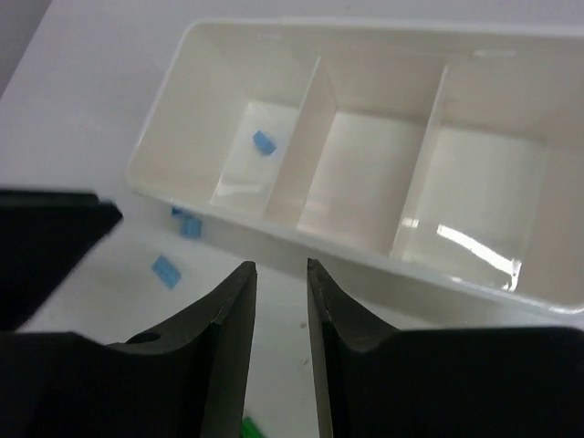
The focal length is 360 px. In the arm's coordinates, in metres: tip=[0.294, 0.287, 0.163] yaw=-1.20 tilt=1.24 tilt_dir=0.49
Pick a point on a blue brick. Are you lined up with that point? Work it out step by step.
Blue brick: pixel (162, 268)
Going straight down, the gripper lands at: (349, 304)
Gap right in the picture ≈ -0.172 m
Gap up in the picture ≈ 0.041 m
Picture right, in the arm's axes = (cos(yaw), sin(yaw)) = (cos(-1.20), sin(-1.20)) = (0.362, -0.932)
Picture up, in the arm's axes = (-sin(yaw), cos(yaw)) = (0.932, 0.362)
Move = gap right × picture right + gap up × picture up = -0.172 × (0.362, -0.932) + 0.041 × (0.932, 0.362) = (-0.024, 0.175) m
Target = tip + move = (0.294, 0.287) + (-0.024, 0.175) = (0.270, 0.462) m
Length of the move = √((-0.024)² + 0.175²) = 0.177 m
Lined up (within 0.02 m)? 0.177 ≥ 0.02, so no
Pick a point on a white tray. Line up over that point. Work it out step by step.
White tray: pixel (429, 207)
Going straight down, the gripper lands at: (349, 304)
Gap right in the picture ≈ 0.064 m
Gap up in the picture ≈ 0.066 m
Picture right, in the arm's axes = (cos(yaw), sin(yaw)) = (cos(-1.20), sin(-1.20)) = (0.362, -0.932)
Picture up, in the arm's axes = (-sin(yaw), cos(yaw)) = (0.932, 0.362)
Move = gap right × picture right + gap up × picture up = 0.064 × (0.362, -0.932) + 0.066 × (0.932, 0.362) = (0.085, -0.036) m
Target = tip + move = (0.294, 0.287) + (0.085, -0.036) = (0.379, 0.251) m
Length of the move = √(0.085² + (-0.036)²) = 0.092 m
Lined up to begin with (within 0.02 m)? 0.092 ≥ 0.02, so no
